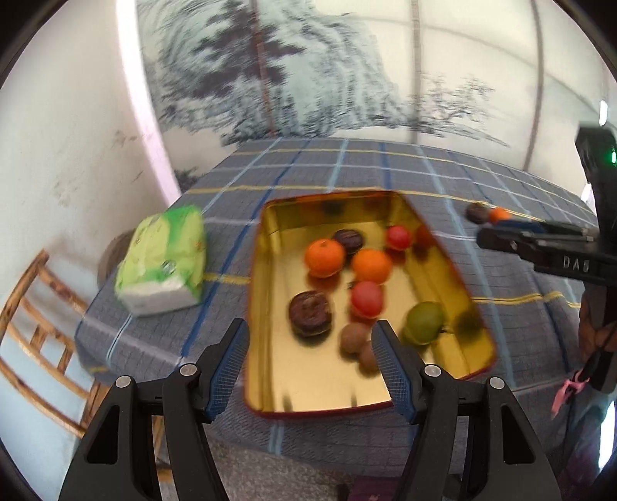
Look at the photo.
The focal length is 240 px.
width of the dark brown round fruit seen at (309, 308)?
3.5 centimetres.
How far should the jaws open to grab the orange seen at (324, 256)?
4.1 centimetres.
Where along the depth axis is the green fruit seen at (425, 322), counting from the camera?
16.9 centimetres.
What is the depth value of the orange seen at (324, 256)?
23.1 centimetres.
